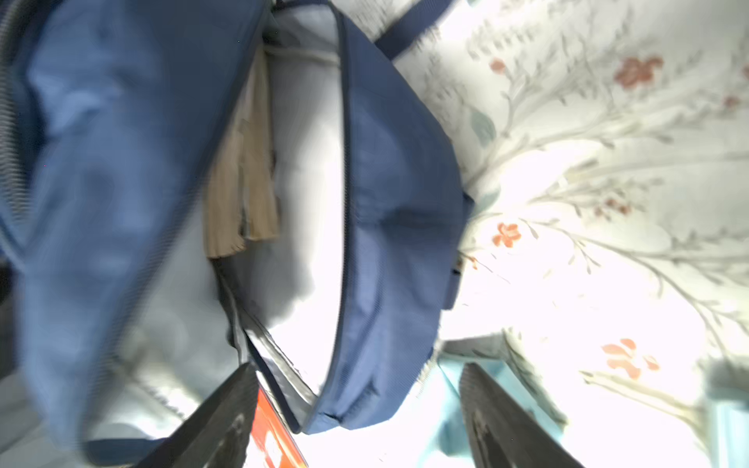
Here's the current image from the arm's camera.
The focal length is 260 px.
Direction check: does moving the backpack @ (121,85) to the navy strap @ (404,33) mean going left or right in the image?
right

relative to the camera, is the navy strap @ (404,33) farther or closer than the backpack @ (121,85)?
farther

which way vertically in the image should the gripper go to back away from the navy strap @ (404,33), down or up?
down

